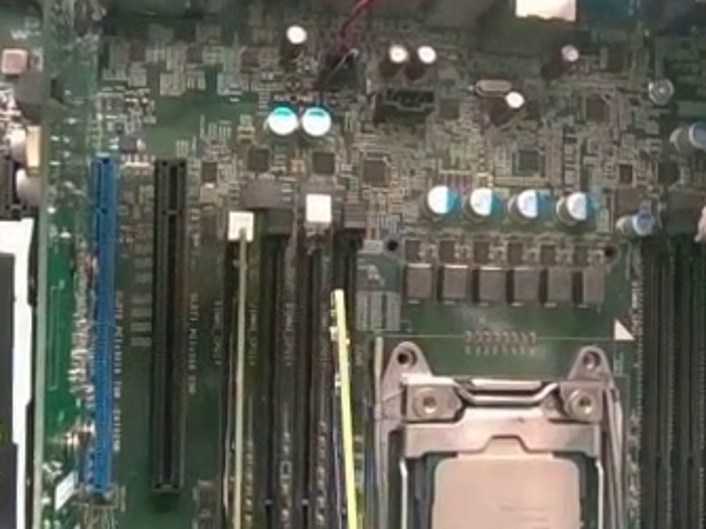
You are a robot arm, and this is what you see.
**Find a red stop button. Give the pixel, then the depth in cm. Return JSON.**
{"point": null, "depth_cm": null}

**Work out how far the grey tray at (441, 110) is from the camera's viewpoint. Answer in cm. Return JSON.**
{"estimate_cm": null}

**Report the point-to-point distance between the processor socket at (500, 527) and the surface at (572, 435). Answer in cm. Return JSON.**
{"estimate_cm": 3.4}

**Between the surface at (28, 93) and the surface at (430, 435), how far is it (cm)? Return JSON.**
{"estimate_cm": 13.8}

